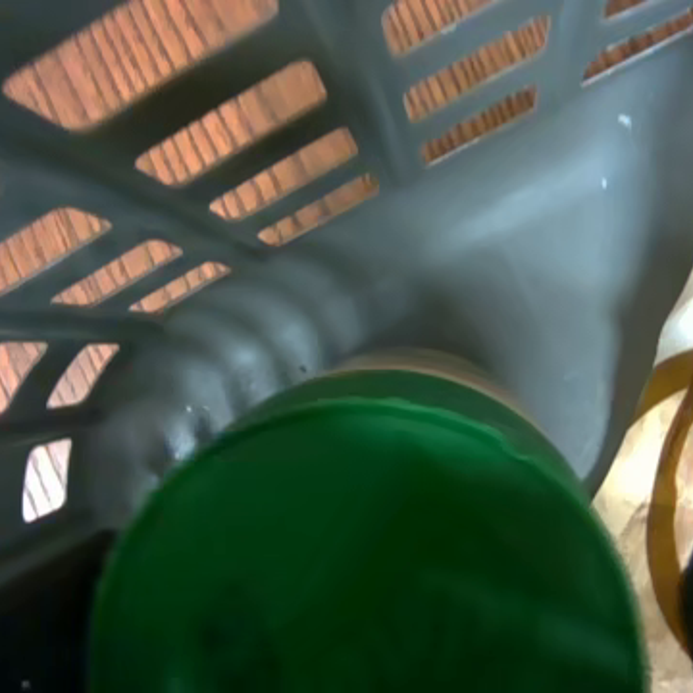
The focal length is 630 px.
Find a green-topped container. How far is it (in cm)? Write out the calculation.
Location: (368, 551)
Endpoints: (133, 523), (599, 523)
Size in pixels = 599 - 133 = 466 px
Physical size ~ 5.5 cm
Depth = focal length * physical size / size in pixels = 630 * 5.5 / 466 = 7.4 cm
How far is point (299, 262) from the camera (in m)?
0.15
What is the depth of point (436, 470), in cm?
7.4
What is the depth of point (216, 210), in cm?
10.5
